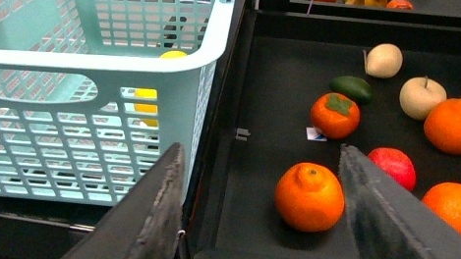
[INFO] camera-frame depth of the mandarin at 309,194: 495 millimeters
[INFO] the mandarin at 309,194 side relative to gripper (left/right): Right
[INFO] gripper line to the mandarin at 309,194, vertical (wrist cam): 310 millimeters down
